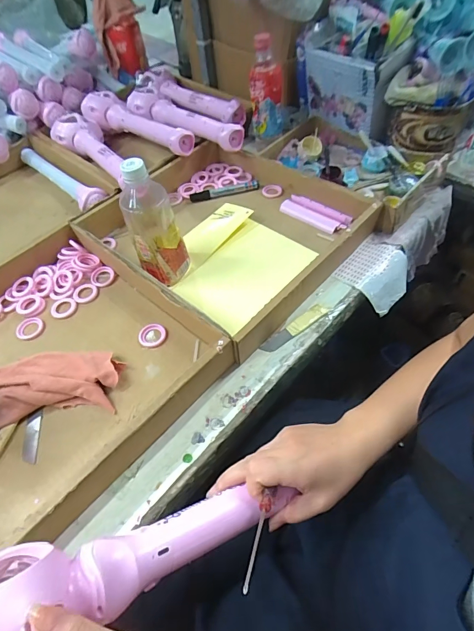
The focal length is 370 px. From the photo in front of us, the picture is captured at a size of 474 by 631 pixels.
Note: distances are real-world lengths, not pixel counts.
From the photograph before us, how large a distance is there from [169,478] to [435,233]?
63.0 cm

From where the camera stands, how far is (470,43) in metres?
0.552

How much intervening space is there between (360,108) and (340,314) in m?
0.444

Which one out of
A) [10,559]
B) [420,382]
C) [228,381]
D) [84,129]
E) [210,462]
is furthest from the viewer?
[84,129]

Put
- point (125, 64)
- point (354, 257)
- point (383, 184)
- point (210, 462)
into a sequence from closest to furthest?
1. point (210, 462)
2. point (354, 257)
3. point (383, 184)
4. point (125, 64)

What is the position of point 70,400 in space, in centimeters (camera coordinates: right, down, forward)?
(-20.7, 10.5, 45.3)

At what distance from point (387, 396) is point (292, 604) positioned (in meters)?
0.282

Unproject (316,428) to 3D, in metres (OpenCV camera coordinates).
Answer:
(0.080, 0.113, 0.365)

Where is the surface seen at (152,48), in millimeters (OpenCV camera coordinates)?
(-289, -913, 1246)

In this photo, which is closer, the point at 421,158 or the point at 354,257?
the point at 354,257

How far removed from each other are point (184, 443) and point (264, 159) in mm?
536

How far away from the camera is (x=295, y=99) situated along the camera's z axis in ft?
2.556

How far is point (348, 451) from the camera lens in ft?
1.096

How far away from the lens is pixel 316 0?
2.195 feet

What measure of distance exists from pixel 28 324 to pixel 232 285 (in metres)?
0.308

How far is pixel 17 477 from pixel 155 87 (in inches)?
31.68

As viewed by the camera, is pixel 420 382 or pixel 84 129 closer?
pixel 420 382

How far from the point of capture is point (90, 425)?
0.436 meters

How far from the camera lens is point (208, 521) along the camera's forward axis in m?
0.307

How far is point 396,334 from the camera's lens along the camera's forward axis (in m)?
1.017

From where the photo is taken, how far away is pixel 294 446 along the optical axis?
13.15 inches

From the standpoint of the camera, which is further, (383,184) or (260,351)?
(383,184)

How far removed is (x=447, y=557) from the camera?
0.233m
